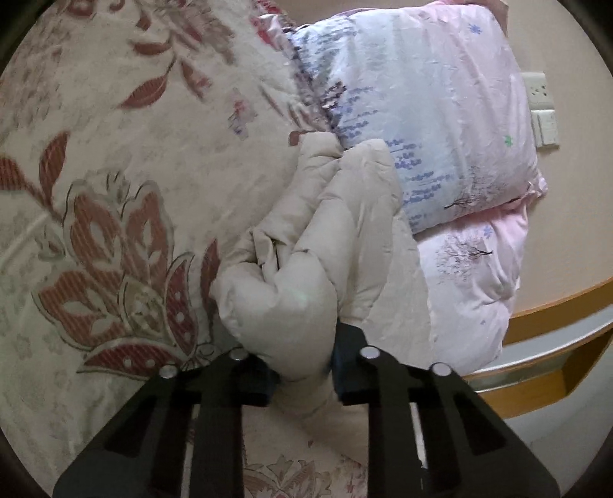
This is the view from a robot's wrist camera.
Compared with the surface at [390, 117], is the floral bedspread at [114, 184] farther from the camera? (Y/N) N
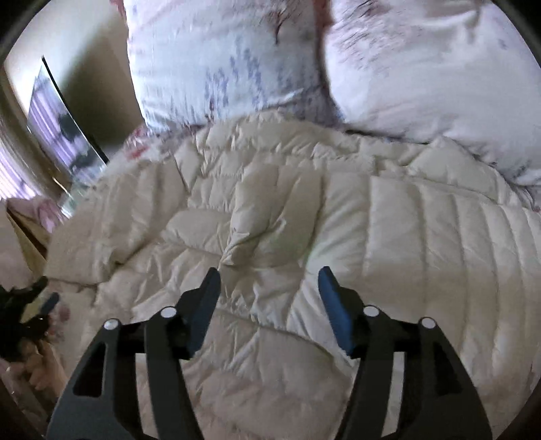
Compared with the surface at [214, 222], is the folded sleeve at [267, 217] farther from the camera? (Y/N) N
